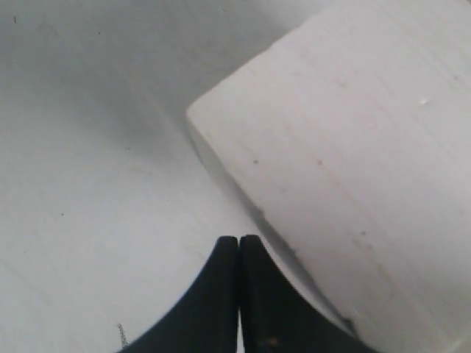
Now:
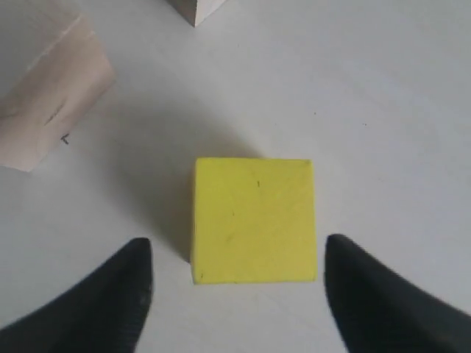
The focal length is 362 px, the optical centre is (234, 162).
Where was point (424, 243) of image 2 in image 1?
out of view
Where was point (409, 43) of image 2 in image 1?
out of view
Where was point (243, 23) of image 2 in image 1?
out of view
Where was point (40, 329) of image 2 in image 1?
on the gripper
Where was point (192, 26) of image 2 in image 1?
out of view
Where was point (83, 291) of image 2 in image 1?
on the gripper
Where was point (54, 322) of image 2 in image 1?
on the gripper
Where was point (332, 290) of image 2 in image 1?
on the gripper
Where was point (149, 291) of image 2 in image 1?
on the gripper
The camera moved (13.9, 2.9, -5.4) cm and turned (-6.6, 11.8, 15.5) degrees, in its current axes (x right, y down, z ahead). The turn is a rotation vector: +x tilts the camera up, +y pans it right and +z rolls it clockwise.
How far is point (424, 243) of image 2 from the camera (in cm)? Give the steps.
In image 1: out of view, so can't triangulate
Estimated depth ≈ 25.0 cm
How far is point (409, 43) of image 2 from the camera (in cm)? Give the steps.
In image 1: out of view, so can't triangulate
Estimated depth ≈ 27.0 cm
